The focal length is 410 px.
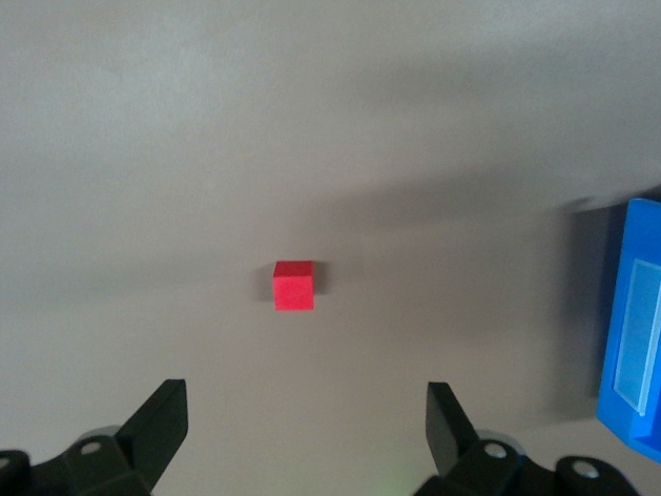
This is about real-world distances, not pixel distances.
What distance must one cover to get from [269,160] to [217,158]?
44 millimetres

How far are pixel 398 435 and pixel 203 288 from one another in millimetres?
274

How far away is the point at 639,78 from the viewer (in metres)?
0.322

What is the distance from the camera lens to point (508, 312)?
0.399 metres

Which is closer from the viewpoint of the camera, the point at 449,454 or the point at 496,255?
the point at 449,454

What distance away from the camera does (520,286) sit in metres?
0.388

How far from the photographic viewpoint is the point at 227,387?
0.429m

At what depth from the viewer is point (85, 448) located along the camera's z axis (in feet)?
0.343

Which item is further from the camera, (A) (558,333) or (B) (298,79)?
(A) (558,333)

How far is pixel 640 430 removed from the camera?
0.373 meters

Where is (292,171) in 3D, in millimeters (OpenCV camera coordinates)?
(-32, -64, 346)

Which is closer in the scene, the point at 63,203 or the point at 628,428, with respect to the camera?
the point at 63,203

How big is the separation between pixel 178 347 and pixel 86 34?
0.926 ft

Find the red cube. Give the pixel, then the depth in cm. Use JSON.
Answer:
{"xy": [293, 286], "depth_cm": 35.0}

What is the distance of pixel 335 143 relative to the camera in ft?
1.106

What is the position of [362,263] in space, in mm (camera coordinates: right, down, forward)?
(29, 14, 378)

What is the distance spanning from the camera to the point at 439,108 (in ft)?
1.077

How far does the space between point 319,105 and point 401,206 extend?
0.360ft
